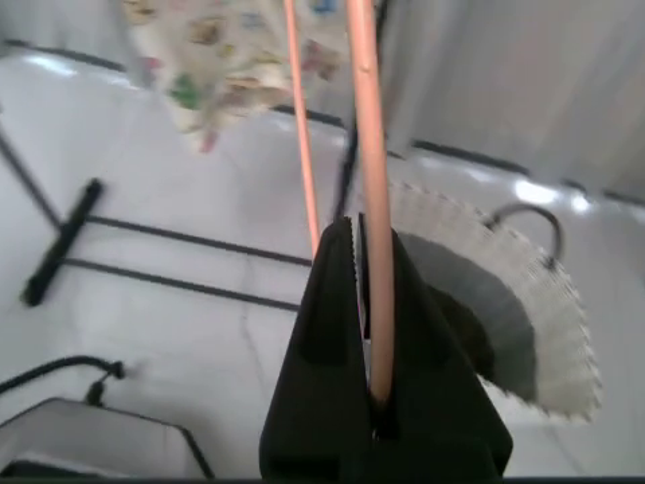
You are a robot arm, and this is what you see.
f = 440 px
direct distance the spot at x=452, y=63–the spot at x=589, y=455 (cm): 111
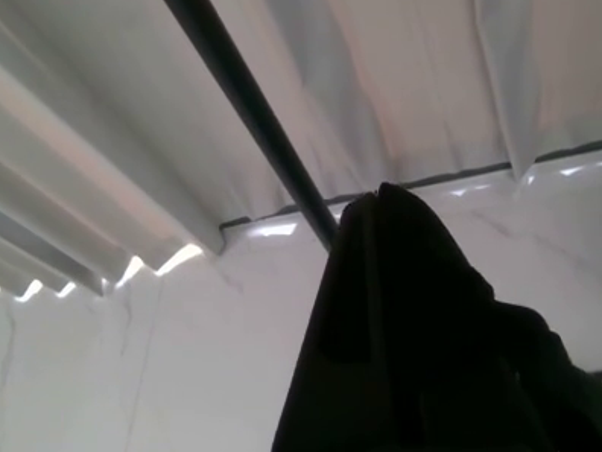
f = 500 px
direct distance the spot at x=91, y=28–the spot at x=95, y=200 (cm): 50
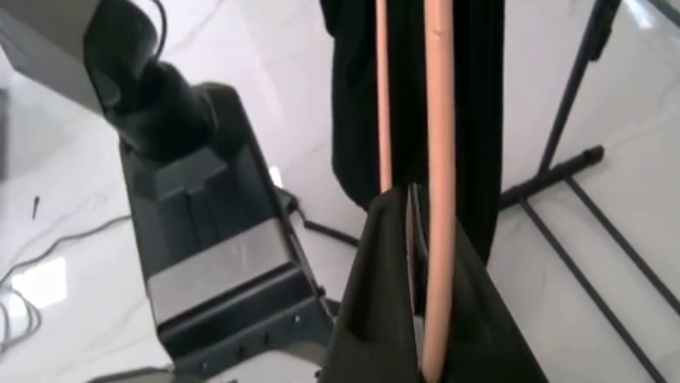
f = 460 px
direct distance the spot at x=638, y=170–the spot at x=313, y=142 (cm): 93
